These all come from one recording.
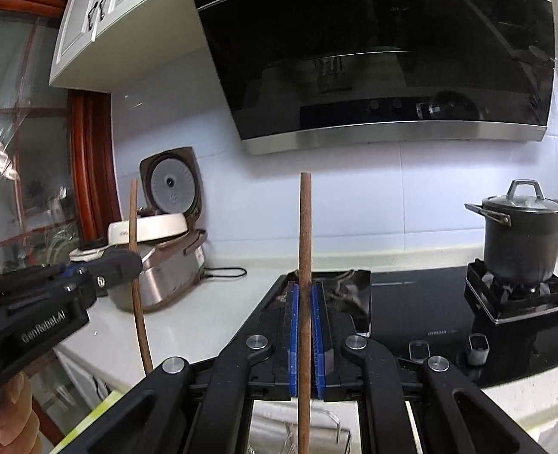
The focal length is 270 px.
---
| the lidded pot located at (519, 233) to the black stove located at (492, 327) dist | 18.4 centimeters |
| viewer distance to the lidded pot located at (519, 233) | 33.2 centimeters |
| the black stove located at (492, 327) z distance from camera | 35.0 centimeters |
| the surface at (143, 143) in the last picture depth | 95.5 centimeters |
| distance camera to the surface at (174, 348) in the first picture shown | 48.6 centimeters |
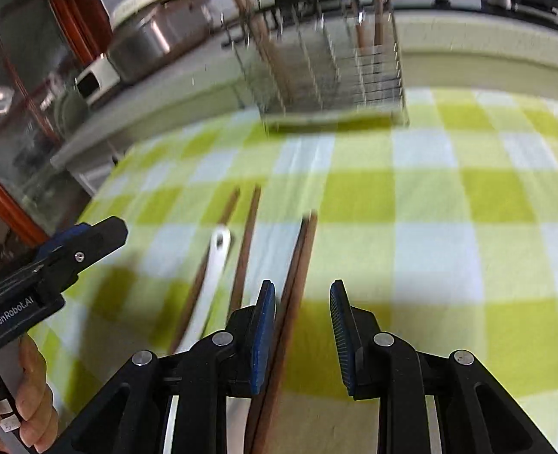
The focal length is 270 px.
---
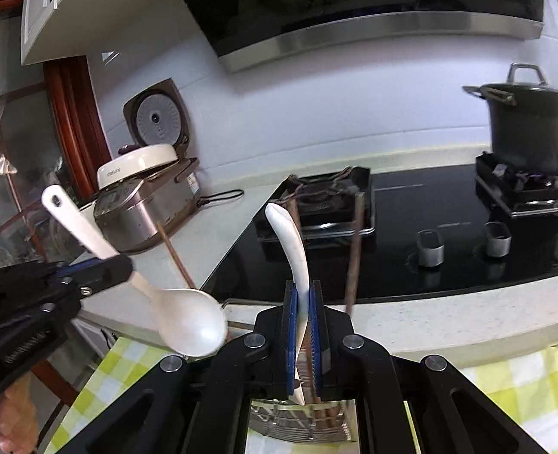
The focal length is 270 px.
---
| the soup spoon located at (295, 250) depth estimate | 11.1 centimeters |
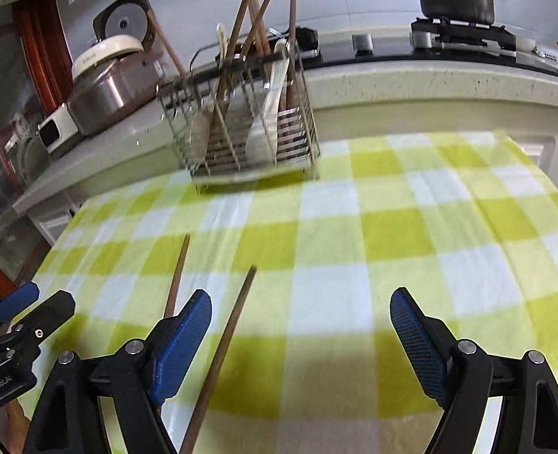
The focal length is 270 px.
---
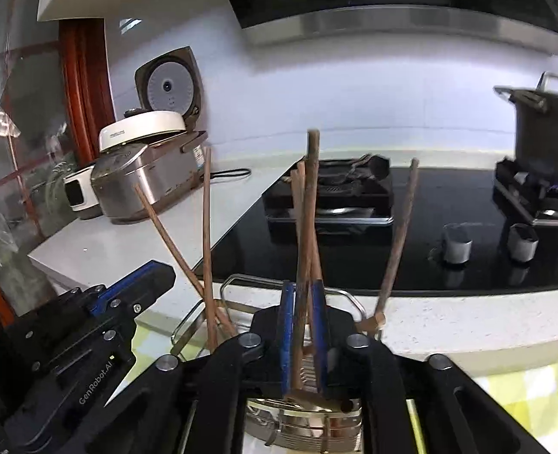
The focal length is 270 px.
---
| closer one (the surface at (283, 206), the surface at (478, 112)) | the surface at (283, 206) |
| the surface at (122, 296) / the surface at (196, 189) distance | 65.7 centimeters |
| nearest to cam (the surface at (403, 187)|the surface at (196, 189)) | the surface at (403, 187) |
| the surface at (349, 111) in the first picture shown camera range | 58.5 centimeters |
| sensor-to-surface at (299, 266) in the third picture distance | 11.4 centimeters |
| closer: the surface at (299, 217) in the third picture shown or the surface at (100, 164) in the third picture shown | the surface at (299, 217) in the third picture shown |
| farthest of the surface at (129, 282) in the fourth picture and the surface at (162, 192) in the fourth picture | the surface at (162, 192) in the fourth picture |
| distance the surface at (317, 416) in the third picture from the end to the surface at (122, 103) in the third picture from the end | 116.9 centimeters |
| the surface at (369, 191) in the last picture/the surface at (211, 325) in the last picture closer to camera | the surface at (211, 325) in the last picture |
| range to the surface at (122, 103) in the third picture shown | 86.6 centimeters |
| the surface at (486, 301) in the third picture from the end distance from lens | 22.4 centimeters |
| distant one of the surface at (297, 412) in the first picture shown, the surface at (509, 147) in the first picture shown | the surface at (509, 147) in the first picture shown |
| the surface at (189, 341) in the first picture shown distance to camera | 50.9 centimeters |
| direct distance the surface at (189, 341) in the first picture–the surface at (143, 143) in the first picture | 82.2 centimeters |
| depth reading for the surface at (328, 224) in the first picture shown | 80.5 centimeters |
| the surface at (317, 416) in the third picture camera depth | 17.4 centimeters |
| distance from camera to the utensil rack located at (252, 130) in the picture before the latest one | 26.2 centimeters |
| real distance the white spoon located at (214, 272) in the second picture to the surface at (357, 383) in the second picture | 15.0 centimeters |
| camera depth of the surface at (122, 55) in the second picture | 50.3 centimeters |
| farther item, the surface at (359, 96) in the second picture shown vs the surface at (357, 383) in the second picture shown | the surface at (359, 96) in the second picture shown |
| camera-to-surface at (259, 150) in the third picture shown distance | 81.4 centimeters |
